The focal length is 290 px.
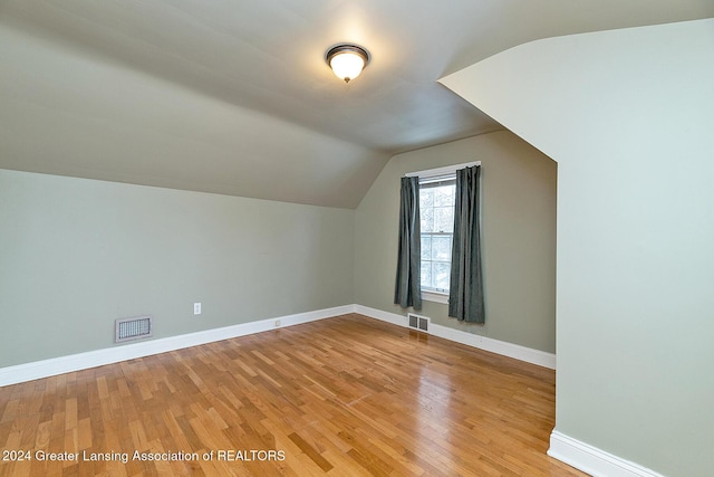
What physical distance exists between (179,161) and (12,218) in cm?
138

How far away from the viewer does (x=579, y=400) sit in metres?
1.72

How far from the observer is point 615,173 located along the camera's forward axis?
1618 mm

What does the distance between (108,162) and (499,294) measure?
4272 mm

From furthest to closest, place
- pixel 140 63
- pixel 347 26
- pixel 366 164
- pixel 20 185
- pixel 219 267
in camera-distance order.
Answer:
pixel 366 164 > pixel 219 267 > pixel 20 185 > pixel 140 63 > pixel 347 26

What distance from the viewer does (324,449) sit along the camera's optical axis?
1781mm

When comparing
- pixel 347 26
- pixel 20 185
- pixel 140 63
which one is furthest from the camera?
pixel 20 185

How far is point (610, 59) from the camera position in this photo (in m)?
1.62

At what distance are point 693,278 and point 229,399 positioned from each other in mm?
2978

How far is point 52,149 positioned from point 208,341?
2.40 m

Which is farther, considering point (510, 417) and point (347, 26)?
point (510, 417)

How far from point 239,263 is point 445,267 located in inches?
109

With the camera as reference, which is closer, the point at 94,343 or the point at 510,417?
the point at 510,417

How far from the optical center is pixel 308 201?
451cm

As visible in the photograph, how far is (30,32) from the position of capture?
180cm

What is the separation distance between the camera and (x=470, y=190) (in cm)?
355

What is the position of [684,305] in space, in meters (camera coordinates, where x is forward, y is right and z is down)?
(1.43, 1.60, 0.33)

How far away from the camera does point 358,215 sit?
5145 millimetres

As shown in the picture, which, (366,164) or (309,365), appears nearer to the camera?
(309,365)

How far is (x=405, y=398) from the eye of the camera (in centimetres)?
238

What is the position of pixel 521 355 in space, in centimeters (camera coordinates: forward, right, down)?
(316, 178, 127)

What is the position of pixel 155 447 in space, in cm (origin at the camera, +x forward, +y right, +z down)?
(177, -122, 126)

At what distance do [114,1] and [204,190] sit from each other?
7.10ft
